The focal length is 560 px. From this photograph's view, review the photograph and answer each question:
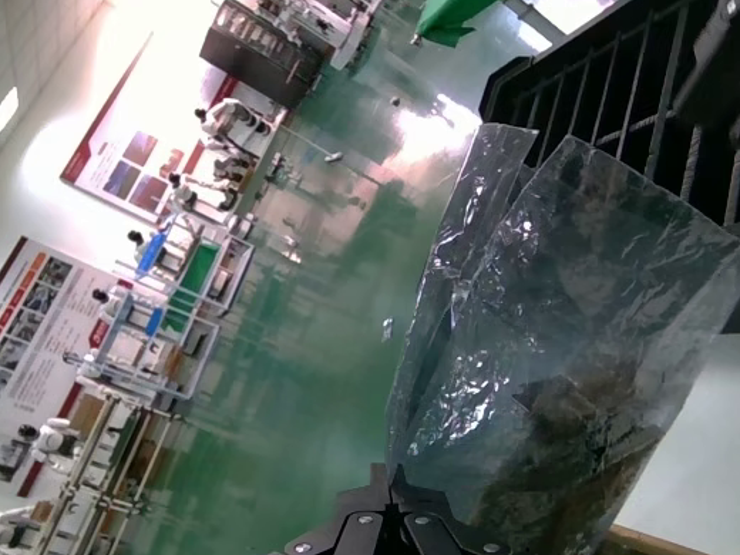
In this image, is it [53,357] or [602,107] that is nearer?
[602,107]

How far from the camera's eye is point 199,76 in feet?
25.39

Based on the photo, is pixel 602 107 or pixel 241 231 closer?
pixel 602 107

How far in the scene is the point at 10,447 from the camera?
6.36m

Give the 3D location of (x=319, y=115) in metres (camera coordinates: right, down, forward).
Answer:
(-0.629, -2.012, 6.961)

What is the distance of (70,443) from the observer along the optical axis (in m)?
6.05

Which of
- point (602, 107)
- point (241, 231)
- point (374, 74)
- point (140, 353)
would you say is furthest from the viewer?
point (241, 231)

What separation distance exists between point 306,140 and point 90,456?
4149 mm

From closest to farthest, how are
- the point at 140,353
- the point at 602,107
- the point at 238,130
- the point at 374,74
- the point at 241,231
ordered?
the point at 602,107 → the point at 238,130 → the point at 374,74 → the point at 140,353 → the point at 241,231

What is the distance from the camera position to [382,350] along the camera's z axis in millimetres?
2863

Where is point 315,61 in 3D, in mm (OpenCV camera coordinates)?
(-725, -2855, 7381)

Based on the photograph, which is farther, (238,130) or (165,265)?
(165,265)

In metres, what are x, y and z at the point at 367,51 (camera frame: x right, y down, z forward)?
(-0.024, -2.568, 6.349)

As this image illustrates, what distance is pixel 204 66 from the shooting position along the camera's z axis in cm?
779.0

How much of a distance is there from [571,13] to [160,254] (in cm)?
531.4

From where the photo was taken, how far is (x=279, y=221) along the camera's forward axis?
6.40 meters

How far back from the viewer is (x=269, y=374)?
14.131 ft

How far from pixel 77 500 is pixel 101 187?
3.79m

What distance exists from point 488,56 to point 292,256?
2.67 metres

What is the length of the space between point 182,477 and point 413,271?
350.2 centimetres

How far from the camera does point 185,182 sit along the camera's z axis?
21.869 ft

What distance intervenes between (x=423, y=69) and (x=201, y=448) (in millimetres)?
3776

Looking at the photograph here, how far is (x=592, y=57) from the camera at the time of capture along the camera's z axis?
0.62 m
